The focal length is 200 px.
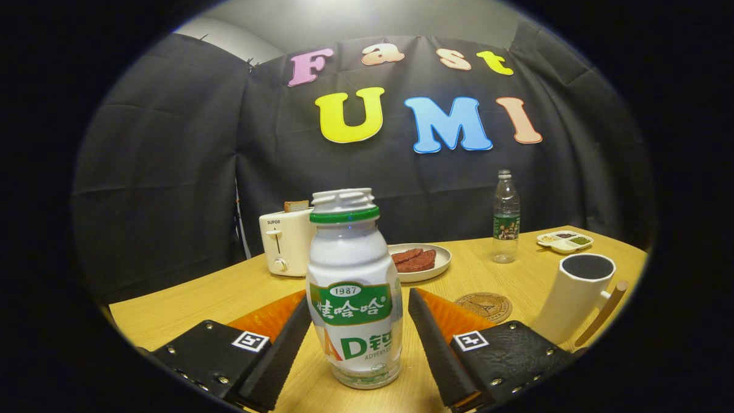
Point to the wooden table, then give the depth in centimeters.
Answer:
(212,292), 25.4 centimeters

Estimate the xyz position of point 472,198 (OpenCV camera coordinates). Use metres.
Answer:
(0.409, -0.040, 0.702)

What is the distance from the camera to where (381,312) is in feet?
0.319

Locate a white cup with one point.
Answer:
[575,296]

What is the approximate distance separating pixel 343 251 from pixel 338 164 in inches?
28.65

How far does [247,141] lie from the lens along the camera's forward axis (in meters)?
0.803

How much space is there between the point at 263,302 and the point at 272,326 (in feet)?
0.721

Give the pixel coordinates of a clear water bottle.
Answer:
(505, 217)

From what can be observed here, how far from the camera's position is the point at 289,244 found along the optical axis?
1.190ft

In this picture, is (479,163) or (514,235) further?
(479,163)

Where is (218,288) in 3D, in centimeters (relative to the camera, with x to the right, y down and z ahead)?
(-28.7, 17.8, 27.5)

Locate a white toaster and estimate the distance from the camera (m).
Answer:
[286,241], 0.364 m

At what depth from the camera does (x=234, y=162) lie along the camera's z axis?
0.816m

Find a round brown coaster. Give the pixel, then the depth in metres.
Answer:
(484, 305), 0.183 metres

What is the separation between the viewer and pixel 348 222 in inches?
3.98

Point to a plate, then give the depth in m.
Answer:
(425, 272), 0.284 m

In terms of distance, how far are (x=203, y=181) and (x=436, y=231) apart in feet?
3.335

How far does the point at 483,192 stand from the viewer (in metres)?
0.693

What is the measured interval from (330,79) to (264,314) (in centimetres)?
108.7

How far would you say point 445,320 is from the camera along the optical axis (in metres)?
0.090

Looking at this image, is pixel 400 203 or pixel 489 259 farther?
pixel 400 203

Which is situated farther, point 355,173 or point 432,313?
point 355,173

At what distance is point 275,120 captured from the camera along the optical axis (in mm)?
821
